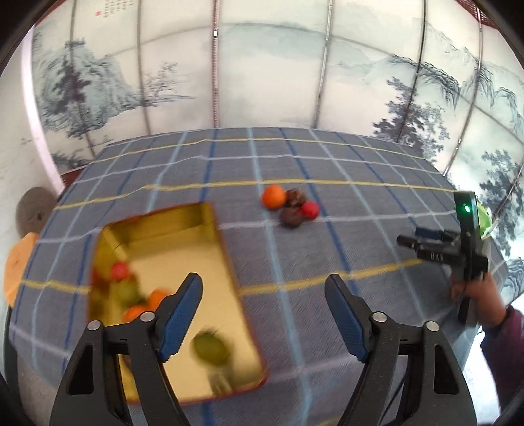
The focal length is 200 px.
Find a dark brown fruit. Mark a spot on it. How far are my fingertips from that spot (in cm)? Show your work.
Where the fingertips would meet: pixel (262, 274), depth ~ 13.1 cm
Dark brown fruit: pixel (291, 218), depth ~ 29.9 cm
Forward = object depth - fingertip depth = 29.9 - 13.1 = 16.8 cm
Right of the fingertips ~ 4.4 cm
Down from the fingertips ~ -4.0 cm
Total distance = sqrt(forward**2 + right**2 + down**2) = sqrt(16.8**2 + 4.4**2 + (-4.0)**2) = 17.8 cm
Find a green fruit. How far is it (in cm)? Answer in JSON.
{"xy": [210, 348], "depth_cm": 15.7}
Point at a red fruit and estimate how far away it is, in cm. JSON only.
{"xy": [310, 209], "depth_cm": 30.9}
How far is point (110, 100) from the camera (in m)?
0.77
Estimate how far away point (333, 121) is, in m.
0.89
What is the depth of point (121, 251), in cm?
25.2
